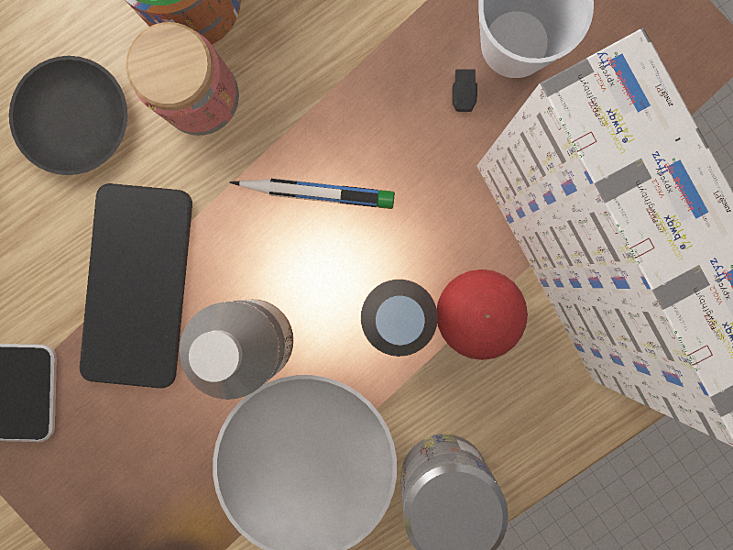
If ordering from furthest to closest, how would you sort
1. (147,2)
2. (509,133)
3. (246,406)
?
(246,406), (147,2), (509,133)

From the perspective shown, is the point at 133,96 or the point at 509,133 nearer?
the point at 509,133

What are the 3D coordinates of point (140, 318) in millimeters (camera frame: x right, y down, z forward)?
(-172, 33, 683)

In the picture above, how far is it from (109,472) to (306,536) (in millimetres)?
161

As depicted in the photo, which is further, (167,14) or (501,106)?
(501,106)

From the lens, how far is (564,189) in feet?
1.508

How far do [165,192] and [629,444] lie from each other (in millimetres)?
1161

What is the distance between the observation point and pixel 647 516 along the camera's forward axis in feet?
5.232

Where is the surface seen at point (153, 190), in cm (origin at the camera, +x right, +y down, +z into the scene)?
(-16.2, -6.4, 68.4)

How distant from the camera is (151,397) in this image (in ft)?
2.267

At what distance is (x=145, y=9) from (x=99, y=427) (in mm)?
314

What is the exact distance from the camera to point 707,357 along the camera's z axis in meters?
0.400

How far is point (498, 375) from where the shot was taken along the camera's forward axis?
686 millimetres

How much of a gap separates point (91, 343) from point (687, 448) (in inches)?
48.23

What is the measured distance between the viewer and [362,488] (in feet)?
2.214

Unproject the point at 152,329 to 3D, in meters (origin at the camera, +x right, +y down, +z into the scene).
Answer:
(-0.163, 0.041, 0.683)

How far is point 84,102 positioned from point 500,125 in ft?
1.048

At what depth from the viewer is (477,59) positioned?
0.688 metres

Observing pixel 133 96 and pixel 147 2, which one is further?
pixel 133 96

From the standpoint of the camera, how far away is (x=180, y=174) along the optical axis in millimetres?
693

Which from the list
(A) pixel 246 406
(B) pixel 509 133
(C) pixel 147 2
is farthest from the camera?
(A) pixel 246 406

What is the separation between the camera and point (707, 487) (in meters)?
1.593

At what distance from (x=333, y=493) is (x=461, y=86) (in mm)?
321
